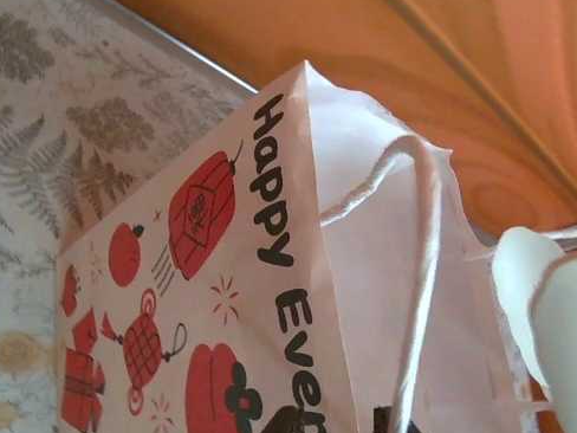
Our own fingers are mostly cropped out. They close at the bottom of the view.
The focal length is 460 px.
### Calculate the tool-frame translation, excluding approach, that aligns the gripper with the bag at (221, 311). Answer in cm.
left by 4.7, down by 2.6

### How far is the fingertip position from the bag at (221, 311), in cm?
10.3

